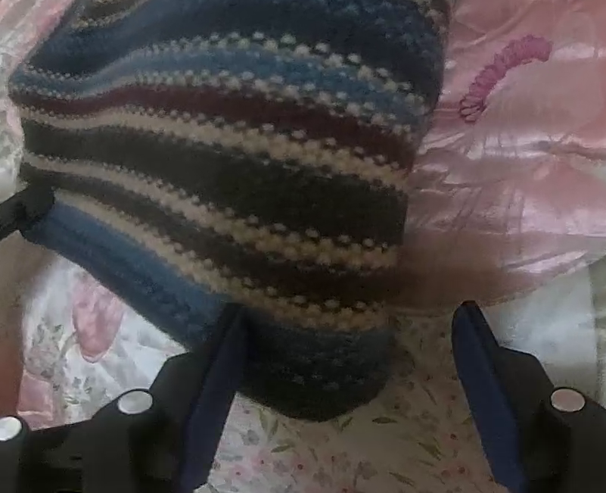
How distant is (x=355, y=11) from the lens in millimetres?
113

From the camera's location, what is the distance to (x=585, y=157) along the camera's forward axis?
12.5 centimetres

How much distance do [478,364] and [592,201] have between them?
0.07m

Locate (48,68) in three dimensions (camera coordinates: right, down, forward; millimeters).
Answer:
(-151, -97, 225)

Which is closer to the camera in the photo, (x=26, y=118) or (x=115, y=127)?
(x=115, y=127)

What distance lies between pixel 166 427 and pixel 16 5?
69.1cm

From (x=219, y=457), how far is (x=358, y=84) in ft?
0.53

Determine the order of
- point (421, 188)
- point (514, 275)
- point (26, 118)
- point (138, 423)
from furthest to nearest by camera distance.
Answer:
point (26, 118) > point (421, 188) > point (514, 275) > point (138, 423)

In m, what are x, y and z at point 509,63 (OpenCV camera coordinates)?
(0.074, -0.065, 0.146)

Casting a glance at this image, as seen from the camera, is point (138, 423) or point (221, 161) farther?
point (221, 161)

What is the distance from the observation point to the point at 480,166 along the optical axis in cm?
14.8

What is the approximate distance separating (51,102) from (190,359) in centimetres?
19.8

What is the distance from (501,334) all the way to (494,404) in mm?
58

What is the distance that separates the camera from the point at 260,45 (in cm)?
11.8

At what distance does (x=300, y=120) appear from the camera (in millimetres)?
117

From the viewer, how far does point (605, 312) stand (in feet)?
0.38

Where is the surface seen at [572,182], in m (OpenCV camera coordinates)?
(0.085, -0.019, 0.127)

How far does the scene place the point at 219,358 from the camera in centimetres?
10.2

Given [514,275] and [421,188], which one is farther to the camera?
[421,188]

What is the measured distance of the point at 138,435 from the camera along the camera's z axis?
7.4cm

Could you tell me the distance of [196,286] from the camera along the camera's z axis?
0.471ft

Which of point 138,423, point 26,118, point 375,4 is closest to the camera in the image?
point 138,423

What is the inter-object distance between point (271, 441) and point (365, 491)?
42 mm
